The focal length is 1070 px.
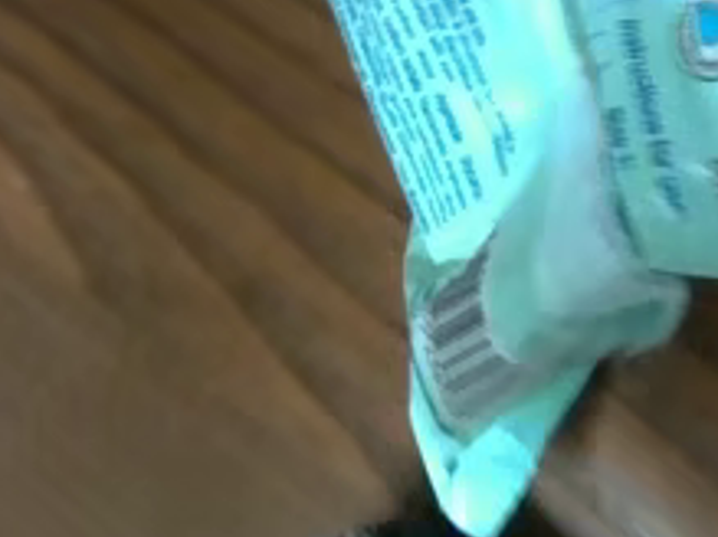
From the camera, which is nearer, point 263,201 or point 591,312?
point 591,312

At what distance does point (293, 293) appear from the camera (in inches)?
7.21

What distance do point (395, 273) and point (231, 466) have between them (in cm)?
4.5

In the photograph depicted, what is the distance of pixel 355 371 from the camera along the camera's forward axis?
6.90 inches

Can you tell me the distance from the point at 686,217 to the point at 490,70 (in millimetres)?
40

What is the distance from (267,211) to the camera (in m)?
0.187

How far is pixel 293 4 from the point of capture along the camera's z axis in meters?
0.188

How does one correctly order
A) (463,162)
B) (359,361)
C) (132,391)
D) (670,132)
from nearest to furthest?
(670,132)
(463,162)
(359,361)
(132,391)

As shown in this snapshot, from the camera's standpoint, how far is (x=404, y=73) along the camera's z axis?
0.144 meters

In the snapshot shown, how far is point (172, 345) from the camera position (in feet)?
0.642

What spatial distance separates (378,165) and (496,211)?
0.049 meters

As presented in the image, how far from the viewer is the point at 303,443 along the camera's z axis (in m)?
0.179

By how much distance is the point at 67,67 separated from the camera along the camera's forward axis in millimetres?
214

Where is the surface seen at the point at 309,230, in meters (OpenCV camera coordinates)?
(-0.007, -0.006, 0.182)

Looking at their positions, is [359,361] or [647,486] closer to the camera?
[647,486]

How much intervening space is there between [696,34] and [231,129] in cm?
10.3

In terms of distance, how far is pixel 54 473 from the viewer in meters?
0.208

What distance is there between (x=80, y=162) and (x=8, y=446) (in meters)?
0.055

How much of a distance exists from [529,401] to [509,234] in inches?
0.84

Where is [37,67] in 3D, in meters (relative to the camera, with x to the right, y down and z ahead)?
(-0.058, -0.037, 0.218)

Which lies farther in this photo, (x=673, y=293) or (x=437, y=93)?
(x=437, y=93)

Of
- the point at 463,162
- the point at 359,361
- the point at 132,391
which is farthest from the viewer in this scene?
the point at 132,391

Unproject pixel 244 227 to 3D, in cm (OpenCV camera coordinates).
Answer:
(-1.8, -0.7, 19.0)
